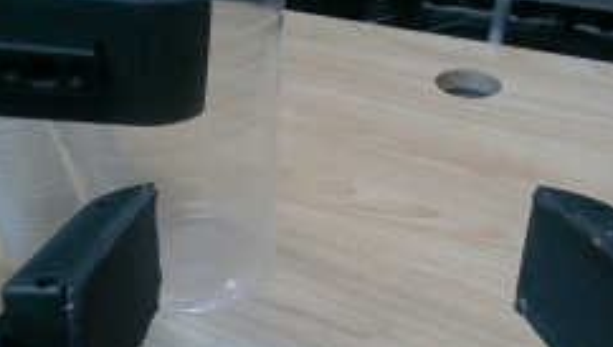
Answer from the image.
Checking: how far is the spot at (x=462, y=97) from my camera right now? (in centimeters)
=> 41.8 cm.
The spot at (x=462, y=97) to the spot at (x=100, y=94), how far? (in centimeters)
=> 36.1 cm.
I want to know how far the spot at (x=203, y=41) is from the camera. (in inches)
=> 3.9 in.
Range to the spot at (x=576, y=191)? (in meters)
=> 0.323 m.
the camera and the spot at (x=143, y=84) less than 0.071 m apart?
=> No.
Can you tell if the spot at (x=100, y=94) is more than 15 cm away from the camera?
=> No.
